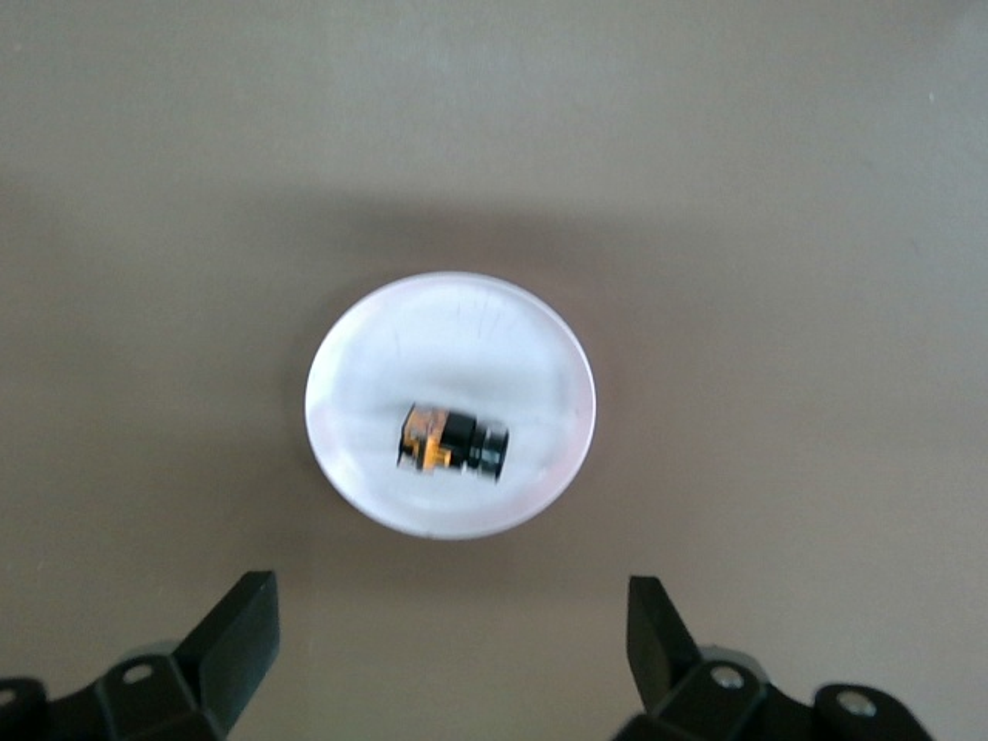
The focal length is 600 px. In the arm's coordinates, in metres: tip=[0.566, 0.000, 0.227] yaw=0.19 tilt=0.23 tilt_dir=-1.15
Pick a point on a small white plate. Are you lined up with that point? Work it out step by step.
Small white plate: pixel (468, 343)
Going straight down, the gripper lands at: (457, 346)
Gap right in the picture ≈ 0.007 m
Gap up in the picture ≈ 0.002 m
Picture right, in the arm's axes = (cos(yaw), sin(yaw)) = (cos(0.19), sin(0.19)) = (0.982, 0.189)
Picture up, in the arm's axes = (-sin(yaw), cos(yaw)) = (-0.189, 0.982)
Move = gap right × picture right + gap up × picture up = 0.007 × (0.982, 0.189) + 0.002 × (-0.189, 0.982) = (0.006, 0.003) m
Target = tip + move = (0.566, 0.000) + (0.006, 0.003) = (0.572, 0.003) m
Distance to move = √(0.006² + 0.003²) = 0.007 m
Lined up (within 0.02 m)? 0.007 < 0.02, so yes
